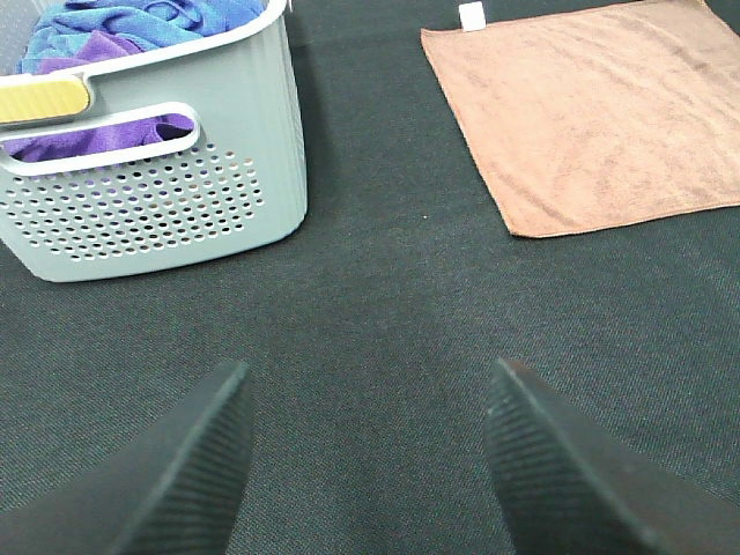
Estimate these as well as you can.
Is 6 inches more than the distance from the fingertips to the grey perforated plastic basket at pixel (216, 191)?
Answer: no
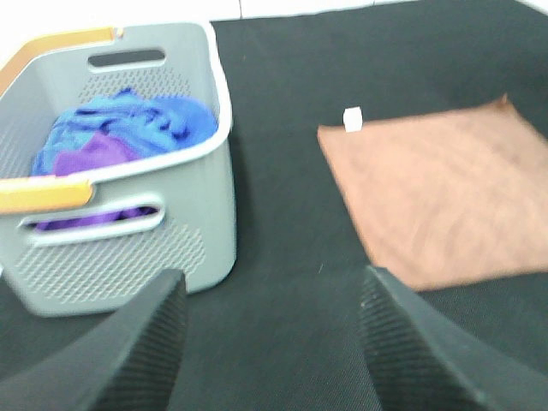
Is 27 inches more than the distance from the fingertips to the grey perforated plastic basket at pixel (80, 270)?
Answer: yes
